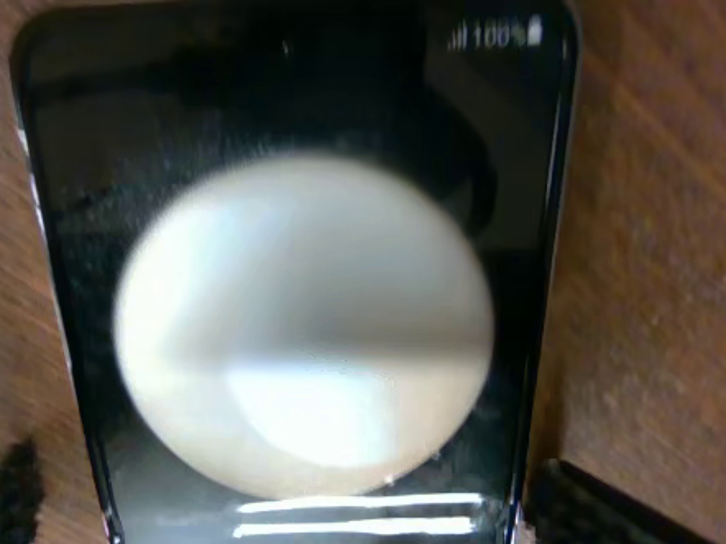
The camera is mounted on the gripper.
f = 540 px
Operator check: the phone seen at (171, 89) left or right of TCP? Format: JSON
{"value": "left"}
